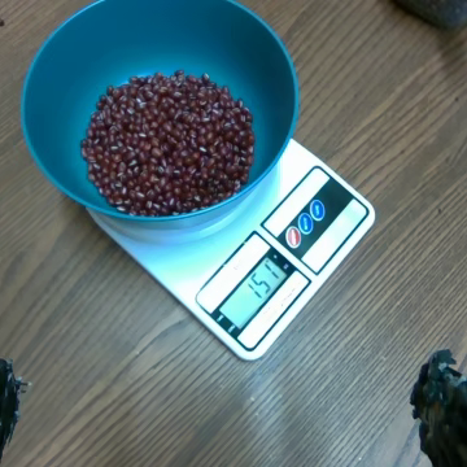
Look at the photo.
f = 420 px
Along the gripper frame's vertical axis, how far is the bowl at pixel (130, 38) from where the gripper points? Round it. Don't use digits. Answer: up seven centimetres
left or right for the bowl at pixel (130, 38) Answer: left
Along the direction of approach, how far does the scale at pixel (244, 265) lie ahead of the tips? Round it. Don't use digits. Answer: nineteen centimetres
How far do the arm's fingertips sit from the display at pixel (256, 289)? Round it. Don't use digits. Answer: twenty-one centimetres
